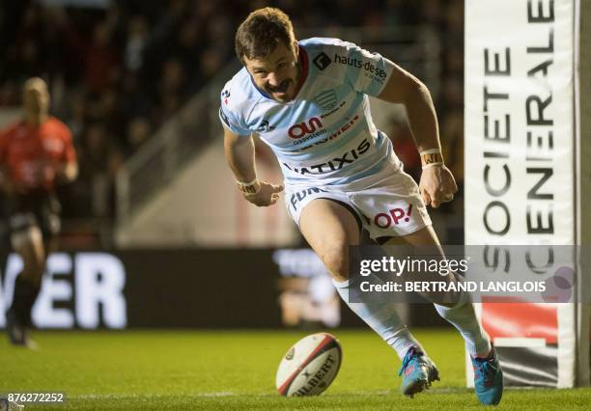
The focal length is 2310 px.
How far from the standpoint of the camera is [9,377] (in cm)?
1488

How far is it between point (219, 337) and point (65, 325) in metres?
2.23

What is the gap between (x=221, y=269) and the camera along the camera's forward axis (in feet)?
79.0

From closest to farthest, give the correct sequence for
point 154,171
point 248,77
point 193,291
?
point 248,77 → point 193,291 → point 154,171

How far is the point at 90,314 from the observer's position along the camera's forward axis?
78.8 feet

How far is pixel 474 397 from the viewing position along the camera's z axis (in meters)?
11.8

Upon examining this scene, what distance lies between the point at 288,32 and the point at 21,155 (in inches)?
406

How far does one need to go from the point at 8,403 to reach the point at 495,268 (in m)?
3.30

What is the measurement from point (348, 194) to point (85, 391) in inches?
109

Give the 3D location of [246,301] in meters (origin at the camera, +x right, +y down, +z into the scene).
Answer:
(-0.51, 1.00, 23.97)

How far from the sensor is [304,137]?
11.0 metres

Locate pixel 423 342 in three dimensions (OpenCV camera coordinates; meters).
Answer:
(1.13, 1.21, 20.44)

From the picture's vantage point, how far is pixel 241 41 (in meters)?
10.3

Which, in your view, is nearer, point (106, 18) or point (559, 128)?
point (559, 128)

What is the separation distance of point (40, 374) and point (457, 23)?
15.1 metres

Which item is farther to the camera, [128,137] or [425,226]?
[128,137]

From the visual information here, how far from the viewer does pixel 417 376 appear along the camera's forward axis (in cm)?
1073

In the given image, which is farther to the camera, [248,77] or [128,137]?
[128,137]

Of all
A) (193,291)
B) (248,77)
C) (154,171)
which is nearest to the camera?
(248,77)

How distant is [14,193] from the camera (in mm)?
20406

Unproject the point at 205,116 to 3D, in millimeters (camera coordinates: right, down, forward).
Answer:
(-1133, -1121, 28937)

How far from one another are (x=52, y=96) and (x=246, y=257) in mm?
8243

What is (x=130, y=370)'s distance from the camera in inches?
628
